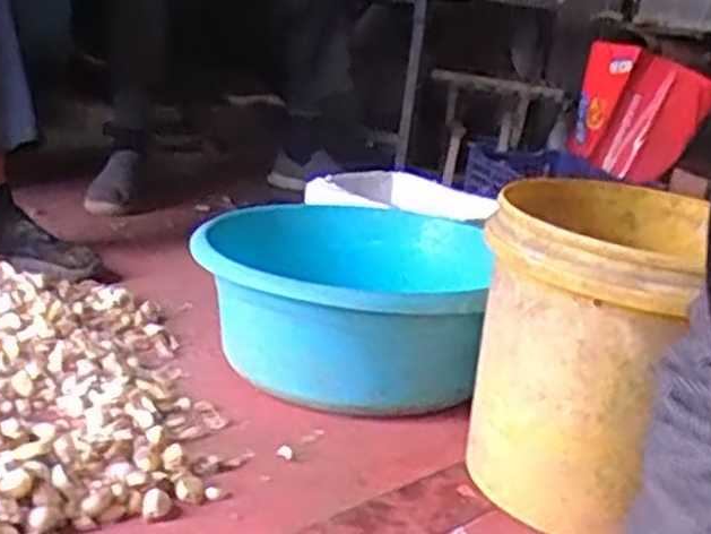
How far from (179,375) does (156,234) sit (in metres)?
0.677

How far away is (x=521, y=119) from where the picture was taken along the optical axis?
210.4 cm

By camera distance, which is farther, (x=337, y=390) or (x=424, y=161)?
(x=424, y=161)

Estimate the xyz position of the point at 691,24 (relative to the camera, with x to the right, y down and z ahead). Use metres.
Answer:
(0.825, -0.597, 2.241)

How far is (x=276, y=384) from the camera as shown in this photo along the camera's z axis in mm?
955

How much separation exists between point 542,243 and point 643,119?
1.455 meters

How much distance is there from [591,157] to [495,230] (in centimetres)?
142.5

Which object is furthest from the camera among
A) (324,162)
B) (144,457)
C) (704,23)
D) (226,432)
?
(704,23)

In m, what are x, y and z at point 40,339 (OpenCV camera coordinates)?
(-0.366, 0.085, 1.024)

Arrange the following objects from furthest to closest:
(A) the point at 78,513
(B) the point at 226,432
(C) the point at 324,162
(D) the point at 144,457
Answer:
(C) the point at 324,162, (B) the point at 226,432, (D) the point at 144,457, (A) the point at 78,513

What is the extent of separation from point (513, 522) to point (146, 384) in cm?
41.2

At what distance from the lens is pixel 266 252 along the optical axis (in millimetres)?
1062

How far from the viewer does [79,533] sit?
0.700m

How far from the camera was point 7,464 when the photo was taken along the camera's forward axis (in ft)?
2.340

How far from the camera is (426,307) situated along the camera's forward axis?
0.878m

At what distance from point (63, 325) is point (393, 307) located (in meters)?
0.433

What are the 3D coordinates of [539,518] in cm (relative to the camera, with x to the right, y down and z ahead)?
(15.7, 21.5, 77.3)

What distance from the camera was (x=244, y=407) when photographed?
3.096ft

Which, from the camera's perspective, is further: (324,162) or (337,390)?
(324,162)

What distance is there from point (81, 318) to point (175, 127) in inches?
50.83

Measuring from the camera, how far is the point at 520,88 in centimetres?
210.9

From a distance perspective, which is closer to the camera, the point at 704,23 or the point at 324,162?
the point at 324,162

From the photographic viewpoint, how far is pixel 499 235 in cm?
76.4
